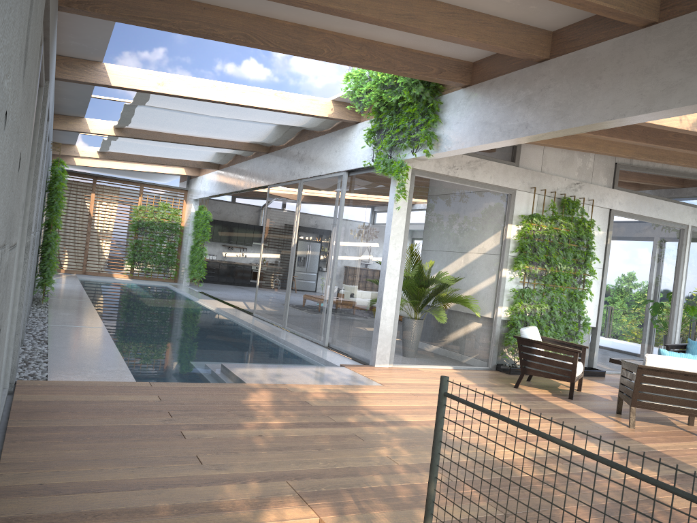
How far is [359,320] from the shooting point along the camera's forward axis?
8575 millimetres

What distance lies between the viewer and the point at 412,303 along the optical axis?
26.7ft

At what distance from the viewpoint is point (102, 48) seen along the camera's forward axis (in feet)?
22.5

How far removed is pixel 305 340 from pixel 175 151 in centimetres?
724

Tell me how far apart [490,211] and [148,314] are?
6.51m

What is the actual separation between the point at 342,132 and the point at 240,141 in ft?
12.1

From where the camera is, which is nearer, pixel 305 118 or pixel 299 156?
pixel 305 118

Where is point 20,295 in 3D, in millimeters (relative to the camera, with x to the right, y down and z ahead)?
(-2605, 273, 4787)

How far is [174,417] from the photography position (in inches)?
179

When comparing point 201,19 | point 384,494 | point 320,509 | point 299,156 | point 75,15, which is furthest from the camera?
point 299,156

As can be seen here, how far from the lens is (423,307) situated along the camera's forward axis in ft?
27.0

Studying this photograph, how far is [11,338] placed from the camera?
4.71 m

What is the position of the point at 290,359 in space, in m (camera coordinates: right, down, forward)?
(-0.79, 1.33, 8.22)

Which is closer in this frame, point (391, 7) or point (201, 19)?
point (391, 7)

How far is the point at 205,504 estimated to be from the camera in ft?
10.1

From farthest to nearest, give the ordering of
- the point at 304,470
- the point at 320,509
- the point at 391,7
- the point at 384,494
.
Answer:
the point at 391,7 > the point at 304,470 > the point at 384,494 > the point at 320,509

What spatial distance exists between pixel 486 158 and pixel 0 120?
7.79m

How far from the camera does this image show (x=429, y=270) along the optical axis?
27.0 ft

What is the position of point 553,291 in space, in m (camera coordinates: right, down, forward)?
(3.04, 0.44, 8.96)

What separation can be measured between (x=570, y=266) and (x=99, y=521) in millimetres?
7810

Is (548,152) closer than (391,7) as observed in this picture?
No

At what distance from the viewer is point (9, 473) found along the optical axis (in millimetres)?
3189

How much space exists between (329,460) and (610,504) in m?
1.79
